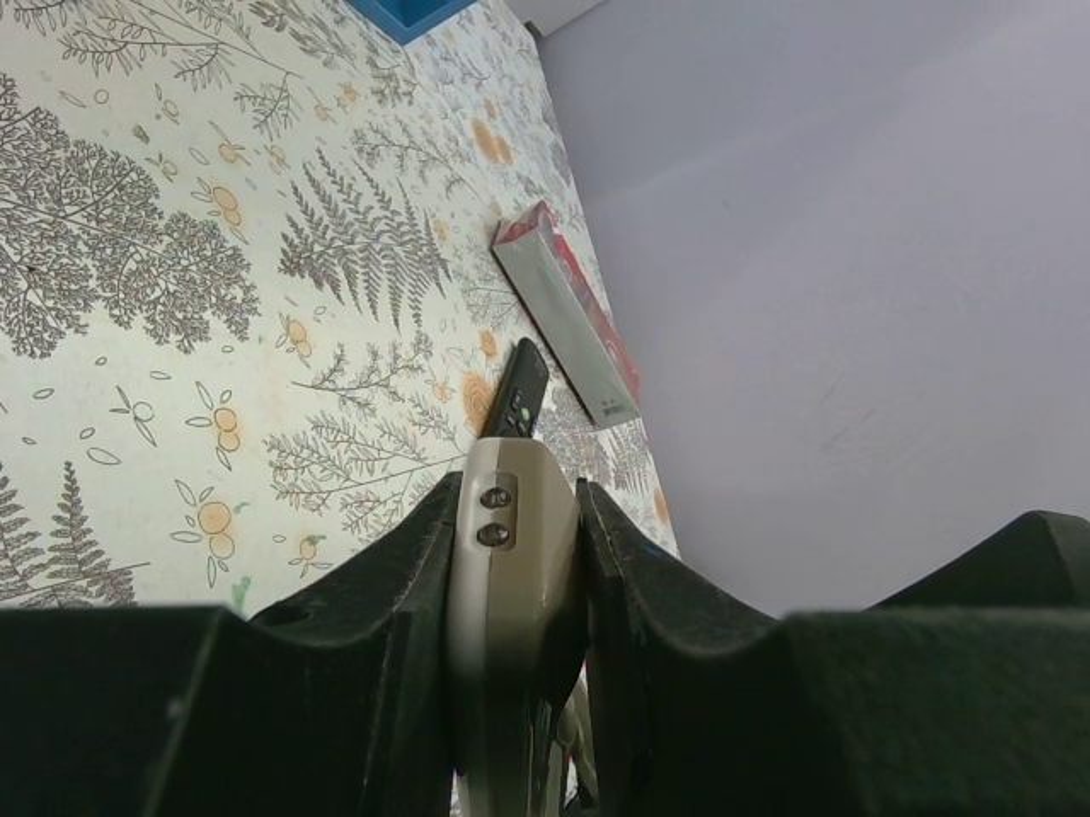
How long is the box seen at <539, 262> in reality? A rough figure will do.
19 cm.

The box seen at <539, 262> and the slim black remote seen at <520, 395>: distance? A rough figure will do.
12 cm.

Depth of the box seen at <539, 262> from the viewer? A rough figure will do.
50 cm.

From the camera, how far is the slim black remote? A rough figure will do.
44 cm.

